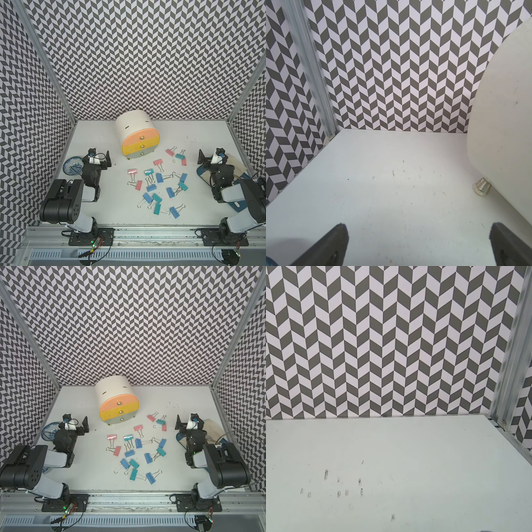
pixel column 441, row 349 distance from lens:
48.4 cm.
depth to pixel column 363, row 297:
41.5 cm.
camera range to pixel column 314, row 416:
47.7 cm.
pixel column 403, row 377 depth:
48.9 cm.
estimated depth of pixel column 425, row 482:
32.0 cm.
